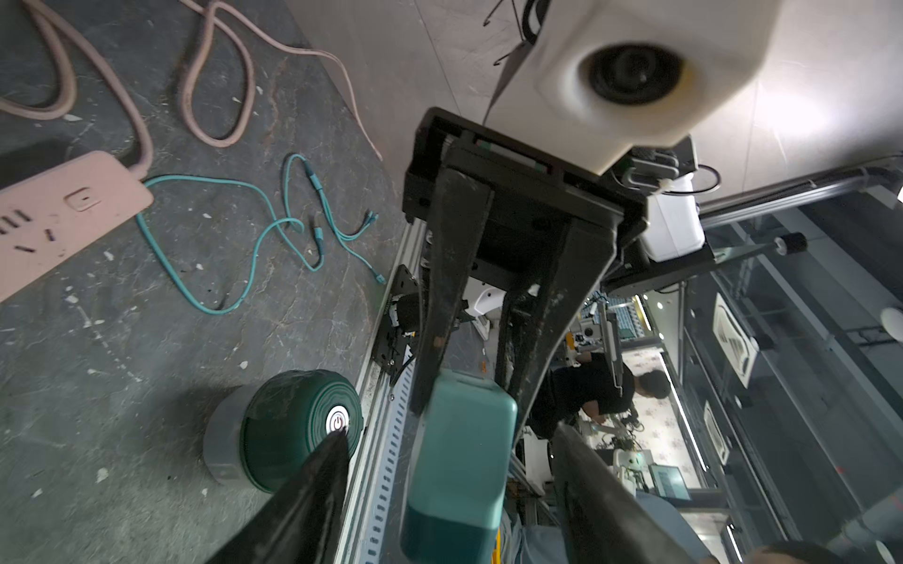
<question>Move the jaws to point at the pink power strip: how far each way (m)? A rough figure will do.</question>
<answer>Left by 0.25 m, up by 0.03 m</answer>
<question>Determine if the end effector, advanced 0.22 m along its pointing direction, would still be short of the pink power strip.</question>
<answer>No</answer>
